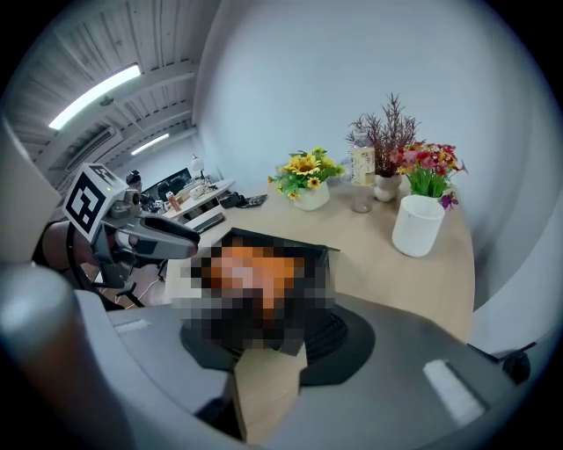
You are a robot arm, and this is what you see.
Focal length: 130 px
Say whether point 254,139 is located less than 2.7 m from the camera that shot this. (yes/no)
Yes.

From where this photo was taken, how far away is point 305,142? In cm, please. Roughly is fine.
87 cm.

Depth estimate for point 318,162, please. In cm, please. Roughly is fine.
34 cm.

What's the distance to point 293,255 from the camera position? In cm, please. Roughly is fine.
18 cm.

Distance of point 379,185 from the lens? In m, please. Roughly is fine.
0.34 m.

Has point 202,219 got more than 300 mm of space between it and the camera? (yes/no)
Yes.

